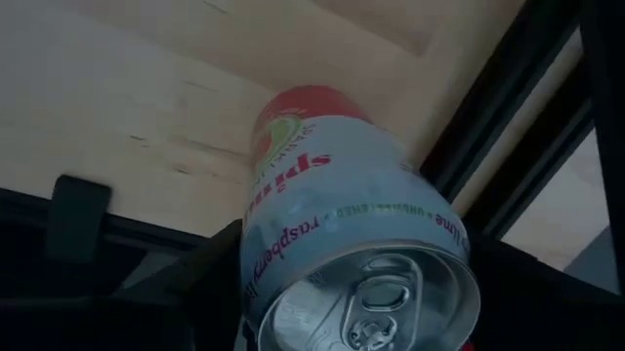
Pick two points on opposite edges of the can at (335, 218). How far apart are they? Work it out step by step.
True span ≈ 5.5 cm
Opposite edges: (244, 218), (458, 218)
Apparent span = 458 − 244 = 214 px
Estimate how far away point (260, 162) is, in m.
0.103
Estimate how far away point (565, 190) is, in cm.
21.6
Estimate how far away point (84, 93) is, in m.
0.149
